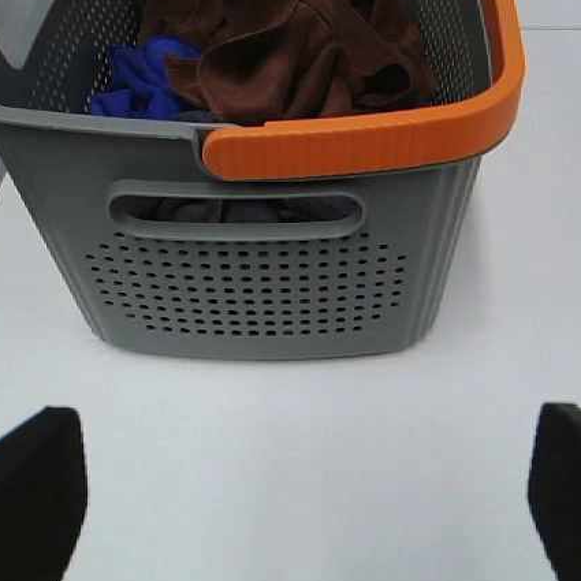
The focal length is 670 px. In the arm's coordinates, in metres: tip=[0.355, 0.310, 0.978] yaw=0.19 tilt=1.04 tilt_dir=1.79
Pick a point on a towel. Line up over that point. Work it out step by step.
Towel: pixel (283, 45)
Where the gripper would land: below the image
Offset right in the image: about -0.017 m
Offset up in the image: about 0.315 m
Image right, in the arm's axes = (cos(yaw), sin(yaw)) = (cos(0.19), sin(0.19)) = (0.982, 0.189)
Image up, in the arm's axes = (-sin(yaw), cos(yaw)) = (-0.189, 0.982)
Move = offset right * image right + offset up * image up = -0.017 * (0.982, 0.189) + 0.315 * (-0.189, 0.982) = (-0.076, 0.306) m
Goal = tip + move = (0.355, 0.310) + (-0.076, 0.306) = (0.279, 0.616) m
Distance to move = sqrt((-0.076)^2 + 0.306^2) = 0.315 m
Lined up before moving (within 0.02 m)? 0.315 >= 0.02, so no
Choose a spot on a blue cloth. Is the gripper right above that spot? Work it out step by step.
Blue cloth: pixel (140, 75)
Where the gripper would land: below the image
Offset right in the image: about -0.123 m
Offset up in the image: about 0.363 m
Image right, in the arm's axes = (cos(yaw), sin(yaw)) = (cos(0.19), sin(0.19)) = (0.982, 0.189)
Image up, in the arm's axes = (-sin(yaw), cos(yaw)) = (-0.189, 0.982)
Move = offset right * image right + offset up * image up = -0.123 * (0.982, 0.189) + 0.363 * (-0.189, 0.982) = (-0.189, 0.333) m
Goal = tip + move = (0.355, 0.310) + (-0.189, 0.333) = (0.166, 0.643) m
Distance to move = sqrt((-0.189)^2 + 0.333^2) = 0.383 m
Lined up (within 0.02 m)? 0.383 >= 0.02, so no
